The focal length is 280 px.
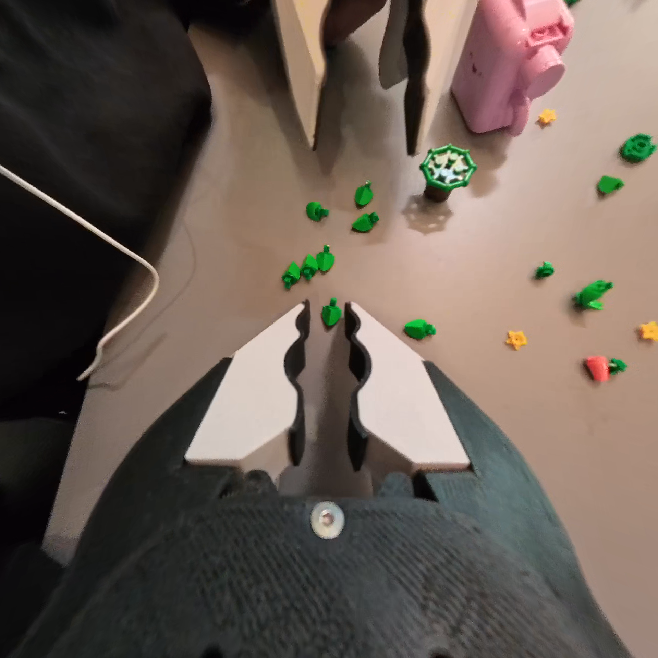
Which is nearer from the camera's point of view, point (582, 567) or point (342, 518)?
point (342, 518)

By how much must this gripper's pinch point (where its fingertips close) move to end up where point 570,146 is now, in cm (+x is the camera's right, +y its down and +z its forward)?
(14.9, -9.8, 1.8)

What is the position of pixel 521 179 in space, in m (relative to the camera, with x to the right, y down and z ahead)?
(0.118, -0.091, 0.169)

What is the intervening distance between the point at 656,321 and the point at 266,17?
0.334 meters

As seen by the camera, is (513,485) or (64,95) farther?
(64,95)

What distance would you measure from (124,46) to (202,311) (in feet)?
0.539

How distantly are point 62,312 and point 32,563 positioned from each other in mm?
126

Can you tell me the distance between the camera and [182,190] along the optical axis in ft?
0.615

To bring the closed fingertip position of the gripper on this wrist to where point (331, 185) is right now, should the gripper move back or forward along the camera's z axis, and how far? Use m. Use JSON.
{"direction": "forward", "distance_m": 0.027}

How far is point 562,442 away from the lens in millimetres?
136

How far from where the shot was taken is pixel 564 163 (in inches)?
6.63

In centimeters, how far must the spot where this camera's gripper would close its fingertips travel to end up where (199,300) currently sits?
8.1

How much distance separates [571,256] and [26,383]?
12.14 inches

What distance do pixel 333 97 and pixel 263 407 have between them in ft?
0.725

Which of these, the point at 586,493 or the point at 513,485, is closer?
the point at 513,485

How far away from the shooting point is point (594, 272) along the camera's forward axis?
0.153 metres

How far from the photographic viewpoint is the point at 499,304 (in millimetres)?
154

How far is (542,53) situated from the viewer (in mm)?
133

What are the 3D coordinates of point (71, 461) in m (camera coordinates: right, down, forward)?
(-0.142, 0.073, 0.152)

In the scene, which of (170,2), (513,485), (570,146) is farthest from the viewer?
(170,2)

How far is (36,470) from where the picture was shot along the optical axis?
20.4 centimetres

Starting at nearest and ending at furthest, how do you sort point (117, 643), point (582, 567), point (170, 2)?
point (117, 643) < point (582, 567) < point (170, 2)

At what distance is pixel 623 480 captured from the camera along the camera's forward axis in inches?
5.12

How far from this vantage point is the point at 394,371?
8.9 centimetres

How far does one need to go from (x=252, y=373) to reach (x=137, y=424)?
11.3cm

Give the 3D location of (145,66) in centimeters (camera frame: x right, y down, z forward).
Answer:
(-11.2, -16.0, 16.9)

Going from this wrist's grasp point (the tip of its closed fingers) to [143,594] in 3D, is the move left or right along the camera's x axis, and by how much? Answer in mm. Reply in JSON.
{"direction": "left", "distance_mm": 28}
